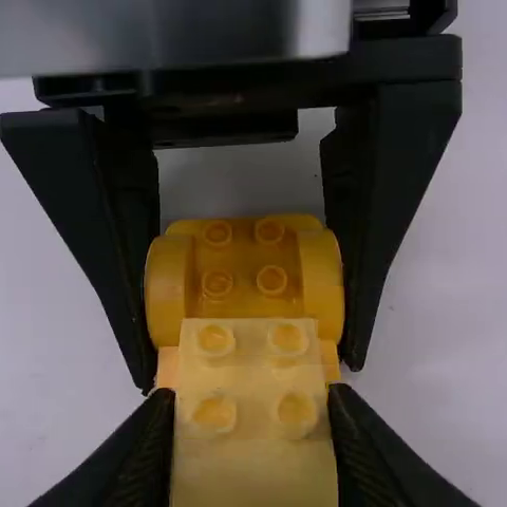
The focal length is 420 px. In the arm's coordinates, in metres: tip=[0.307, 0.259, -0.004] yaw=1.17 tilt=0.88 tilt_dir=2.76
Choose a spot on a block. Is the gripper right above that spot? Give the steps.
Block: pixel (254, 444)
Going straight down, the gripper lands at: (254, 410)
Gap right in the image: about 0.001 m
Gap up in the image: about -0.007 m
Image right, in the arm's axes = (cos(yaw), sin(yaw)) = (cos(1.17), sin(1.17)) = (0.390, 0.921)
Image up, in the arm's axes = (-sin(yaw), cos(yaw)) = (-0.921, 0.390)
Move = gap right * image right + gap up * image up = 0.001 * (0.390, 0.921) + (-0.007) * (-0.921, 0.390) = (0.007, -0.002) m
New position = tip + move = (0.307, 0.259) + (0.007, -0.002) = (0.314, 0.257) m
Distance to move = sqrt(0.007^2 + (-0.002)^2) = 0.007 m
Lined up (within 0.02 m)? 0.007 < 0.02, so yes
